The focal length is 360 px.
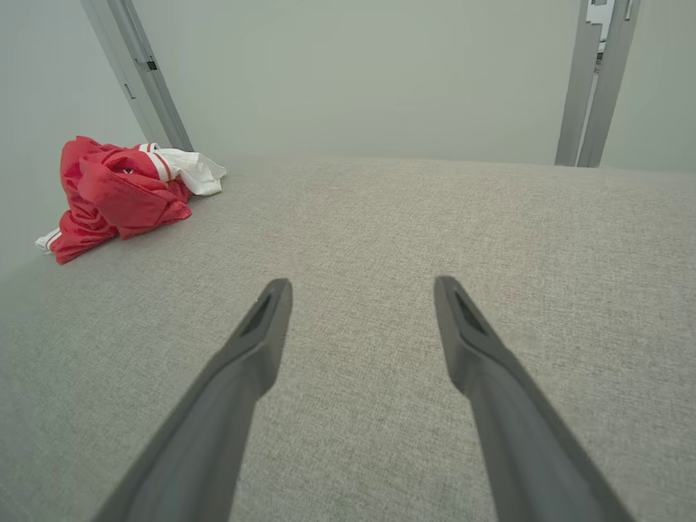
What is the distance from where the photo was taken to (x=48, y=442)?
23.2cm

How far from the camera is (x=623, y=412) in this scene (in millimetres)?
168

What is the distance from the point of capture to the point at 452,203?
0.341 metres

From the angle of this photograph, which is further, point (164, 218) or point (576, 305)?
point (164, 218)

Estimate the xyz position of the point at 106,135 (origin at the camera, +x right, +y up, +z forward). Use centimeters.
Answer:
(-56.6, 29.5, 82.3)

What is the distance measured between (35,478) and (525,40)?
0.783 m

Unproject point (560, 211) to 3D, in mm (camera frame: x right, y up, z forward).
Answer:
(183, 43, 303)

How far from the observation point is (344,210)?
0.362 metres

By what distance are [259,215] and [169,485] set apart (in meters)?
0.348

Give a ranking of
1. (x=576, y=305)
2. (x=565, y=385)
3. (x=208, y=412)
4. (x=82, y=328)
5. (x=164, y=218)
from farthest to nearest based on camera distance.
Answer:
1. (x=164, y=218)
2. (x=82, y=328)
3. (x=576, y=305)
4. (x=565, y=385)
5. (x=208, y=412)

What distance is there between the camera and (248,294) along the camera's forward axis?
0.286 meters

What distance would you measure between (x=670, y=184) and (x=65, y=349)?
559 mm

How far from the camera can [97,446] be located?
0.722ft

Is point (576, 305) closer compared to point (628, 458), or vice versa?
point (628, 458)

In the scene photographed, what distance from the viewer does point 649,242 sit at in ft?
0.831

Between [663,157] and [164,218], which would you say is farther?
[663,157]

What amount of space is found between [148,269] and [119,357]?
0.338ft

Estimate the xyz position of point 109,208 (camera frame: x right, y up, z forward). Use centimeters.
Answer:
(-23.1, 5.1, 34.3)

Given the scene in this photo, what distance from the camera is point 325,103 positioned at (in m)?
0.791

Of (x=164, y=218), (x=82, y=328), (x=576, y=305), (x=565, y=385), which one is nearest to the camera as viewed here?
(x=565, y=385)

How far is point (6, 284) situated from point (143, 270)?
199 mm

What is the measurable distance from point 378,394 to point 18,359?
1.012ft

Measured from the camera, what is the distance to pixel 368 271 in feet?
0.916
